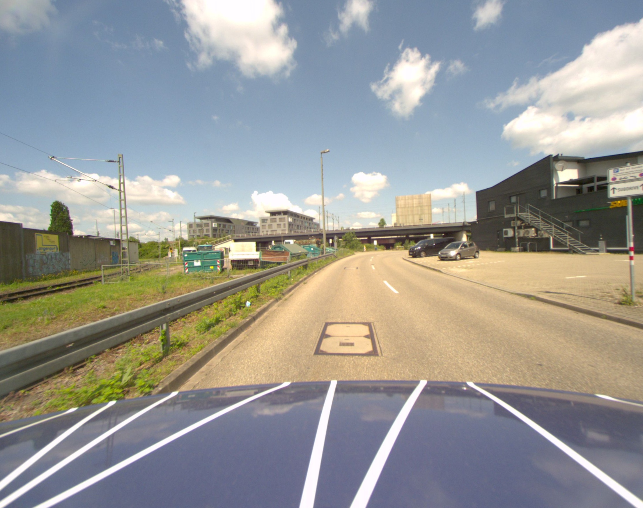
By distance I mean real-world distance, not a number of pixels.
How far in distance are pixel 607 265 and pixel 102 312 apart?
23.8 meters

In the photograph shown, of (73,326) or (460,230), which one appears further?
(460,230)

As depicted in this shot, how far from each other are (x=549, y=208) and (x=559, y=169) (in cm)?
342

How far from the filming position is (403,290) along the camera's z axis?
10.1m

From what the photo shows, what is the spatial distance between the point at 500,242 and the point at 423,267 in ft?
51.5

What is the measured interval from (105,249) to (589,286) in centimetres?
4299

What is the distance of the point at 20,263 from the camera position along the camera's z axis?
60.9ft

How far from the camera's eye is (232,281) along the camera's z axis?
15518 mm

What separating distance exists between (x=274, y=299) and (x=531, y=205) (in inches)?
1102

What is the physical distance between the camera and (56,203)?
68406 millimetres

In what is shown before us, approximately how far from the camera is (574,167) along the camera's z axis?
22859 millimetres

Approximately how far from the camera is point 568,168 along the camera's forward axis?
74.5 ft

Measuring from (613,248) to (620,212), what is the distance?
2.57 m

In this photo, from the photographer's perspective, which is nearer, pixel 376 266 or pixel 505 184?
pixel 376 266

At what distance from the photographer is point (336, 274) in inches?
604

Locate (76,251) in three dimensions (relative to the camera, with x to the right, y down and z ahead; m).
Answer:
(-22.44, -0.29, 25.69)

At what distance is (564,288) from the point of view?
865 centimetres

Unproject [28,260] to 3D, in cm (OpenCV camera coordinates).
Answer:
(-1991, 44, 1923)

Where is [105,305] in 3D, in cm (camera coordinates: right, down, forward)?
(-736, 174, 955)

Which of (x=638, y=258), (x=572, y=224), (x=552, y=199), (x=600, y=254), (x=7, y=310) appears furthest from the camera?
(x=552, y=199)

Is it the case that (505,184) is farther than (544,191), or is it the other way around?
(505,184)

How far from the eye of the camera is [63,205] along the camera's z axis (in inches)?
2733

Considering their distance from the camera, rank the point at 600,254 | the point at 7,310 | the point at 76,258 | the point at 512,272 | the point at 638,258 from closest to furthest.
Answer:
the point at 7,310, the point at 512,272, the point at 638,258, the point at 600,254, the point at 76,258
